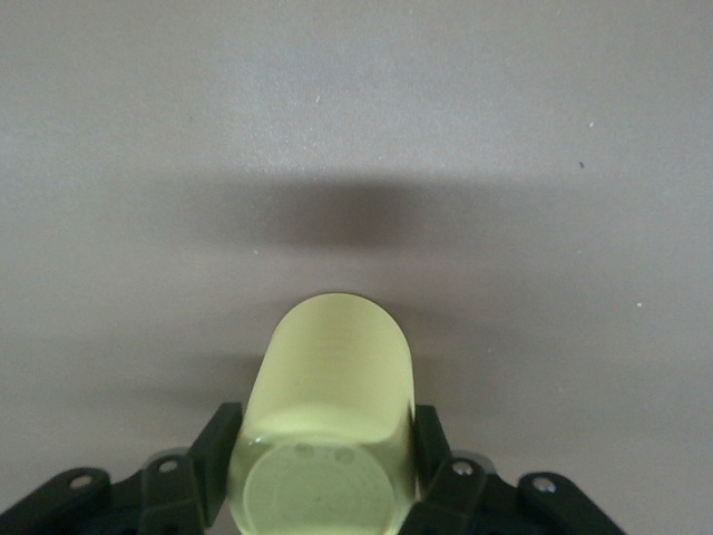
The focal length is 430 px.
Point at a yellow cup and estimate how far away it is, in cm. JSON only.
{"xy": [323, 459], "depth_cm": 11.8}
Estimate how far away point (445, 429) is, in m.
0.208
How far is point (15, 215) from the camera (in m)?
0.193
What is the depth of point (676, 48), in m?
0.172
